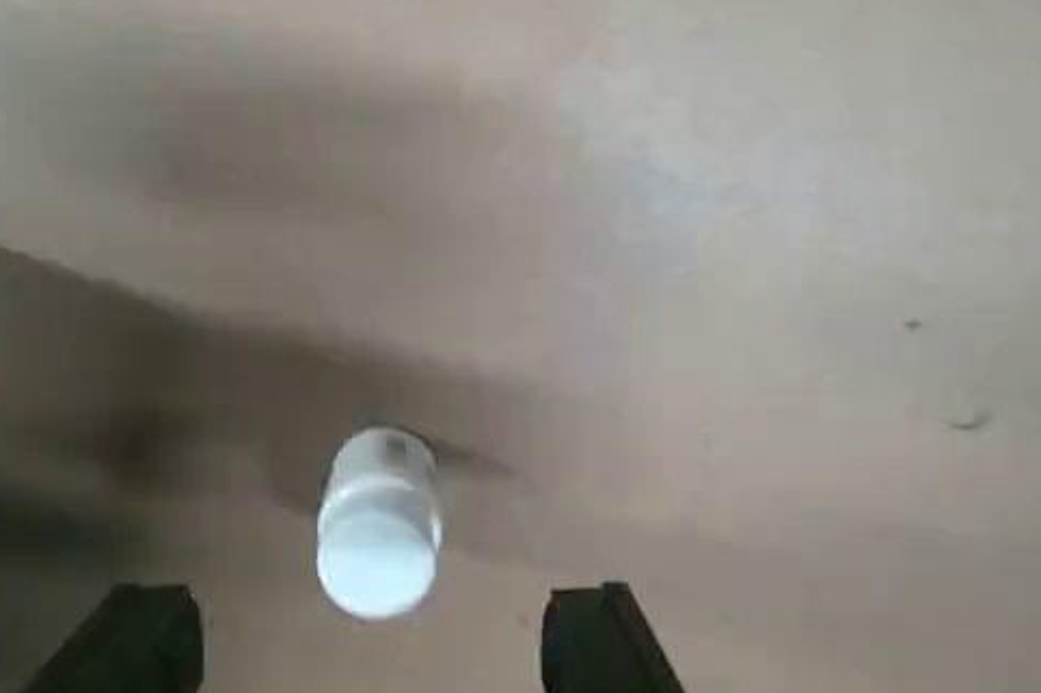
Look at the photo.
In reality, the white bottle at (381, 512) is 3.1cm wide.
